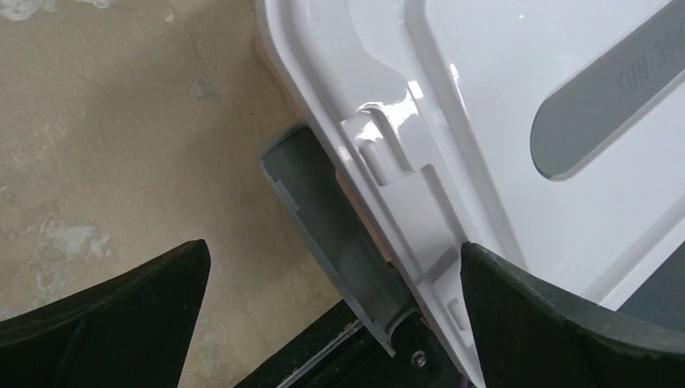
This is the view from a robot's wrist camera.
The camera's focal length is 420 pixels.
Which one is less deep in the scene, the surface at (526, 187) or the surface at (347, 73)? Answer in a sentence. -> In the comparison between the surface at (526, 187) and the surface at (347, 73), the closer to the camera is the surface at (347, 73).
Which one is less deep in the scene, the surface at (99, 210) or the surface at (385, 121)? Answer in a sentence. -> In the comparison between the surface at (99, 210) and the surface at (385, 121), the closer to the camera is the surface at (385, 121).
Compute the depth of the surface at (231, 59) in camera coordinates. Answer in m. Answer in a sentence. -> Seen from the camera, the surface at (231, 59) lies at a depth of 0.247 m.
How far is the surface at (163, 103) from me, looking through this camera, in m? Answer in a sentence. -> Relative to the camera, the surface at (163, 103) sits at a depth of 0.240 m.
How much distance separates the camera from the surface at (149, 131), in m? Answer in a sentence. -> Seen from the camera, the surface at (149, 131) lies at a depth of 0.241 m.
